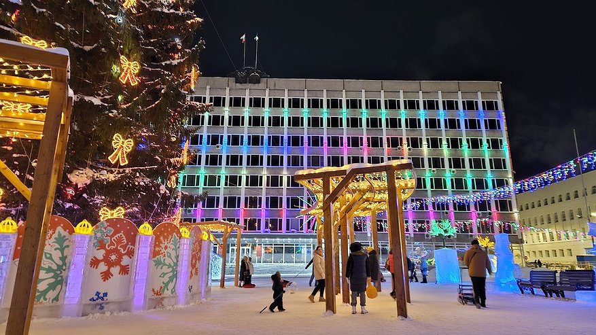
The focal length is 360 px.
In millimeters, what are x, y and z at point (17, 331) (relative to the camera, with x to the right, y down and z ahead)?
(-2881, 1688, 3729)

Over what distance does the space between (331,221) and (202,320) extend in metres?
3.64

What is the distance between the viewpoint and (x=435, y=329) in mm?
6344

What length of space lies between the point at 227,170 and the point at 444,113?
27266mm

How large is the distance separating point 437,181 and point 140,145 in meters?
36.8

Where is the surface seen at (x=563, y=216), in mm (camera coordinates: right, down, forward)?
(35297, 6500, 48250)

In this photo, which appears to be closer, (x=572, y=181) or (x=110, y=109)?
(x=110, y=109)

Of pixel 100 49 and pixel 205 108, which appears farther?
pixel 205 108

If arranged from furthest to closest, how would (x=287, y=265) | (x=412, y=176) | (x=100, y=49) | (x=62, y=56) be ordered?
(x=287, y=265), (x=412, y=176), (x=100, y=49), (x=62, y=56)

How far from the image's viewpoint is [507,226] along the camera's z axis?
135 feet

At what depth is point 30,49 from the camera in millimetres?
4137

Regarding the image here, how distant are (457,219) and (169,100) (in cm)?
3757

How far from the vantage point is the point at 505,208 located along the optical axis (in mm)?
41469

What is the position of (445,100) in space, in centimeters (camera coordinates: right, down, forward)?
(1830, -826, 4506)

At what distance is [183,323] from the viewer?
6.88 metres

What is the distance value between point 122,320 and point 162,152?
25.0ft

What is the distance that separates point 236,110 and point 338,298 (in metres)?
35.9

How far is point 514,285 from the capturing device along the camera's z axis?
1398cm

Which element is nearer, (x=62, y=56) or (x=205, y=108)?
(x=62, y=56)

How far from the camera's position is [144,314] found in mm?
7785

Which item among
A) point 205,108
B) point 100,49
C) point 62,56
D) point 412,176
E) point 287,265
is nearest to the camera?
point 62,56

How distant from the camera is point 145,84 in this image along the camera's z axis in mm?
12547

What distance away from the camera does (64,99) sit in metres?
4.51
